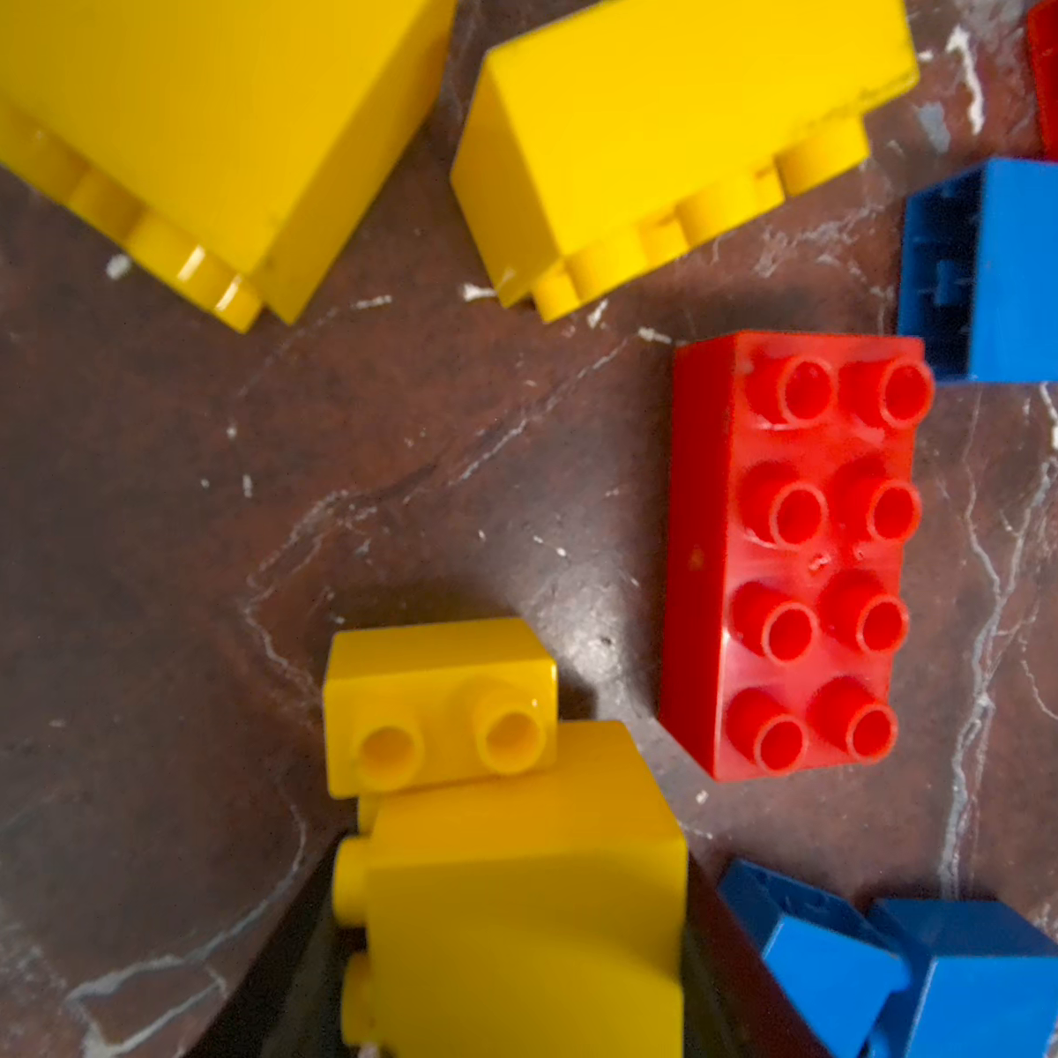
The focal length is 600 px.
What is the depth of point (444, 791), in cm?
8.1
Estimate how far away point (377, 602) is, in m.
0.10
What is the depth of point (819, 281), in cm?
10.5
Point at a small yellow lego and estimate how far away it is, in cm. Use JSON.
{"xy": [440, 706], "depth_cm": 7.9}
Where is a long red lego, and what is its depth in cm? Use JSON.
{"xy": [788, 549], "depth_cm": 8.5}
